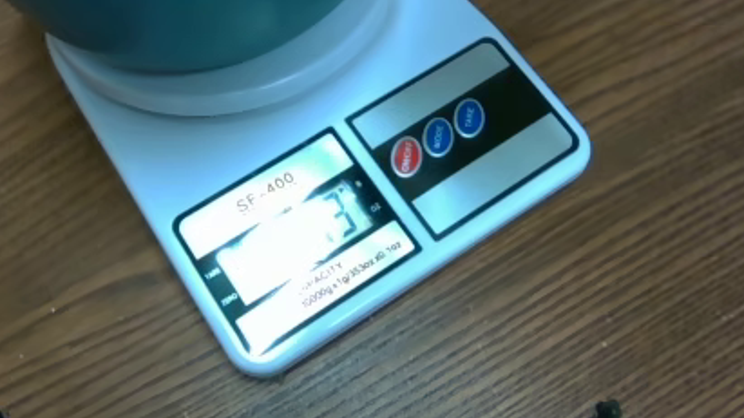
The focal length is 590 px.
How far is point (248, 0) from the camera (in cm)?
16.0
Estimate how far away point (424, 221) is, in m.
0.205
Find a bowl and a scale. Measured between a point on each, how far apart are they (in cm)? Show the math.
Bowl: pixel (194, 15), depth ≈ 15.9 cm
Scale: pixel (330, 161), depth ≈ 21.1 cm
Gap across the image ≈ 5.1 cm
Depth gap = 21.1 - 15.9 = 5.2 cm
Total distance = √(gap across the image² + depth gap²) = √(5.1² + 5.2²) = 7.3 cm
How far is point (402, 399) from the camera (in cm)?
19.7
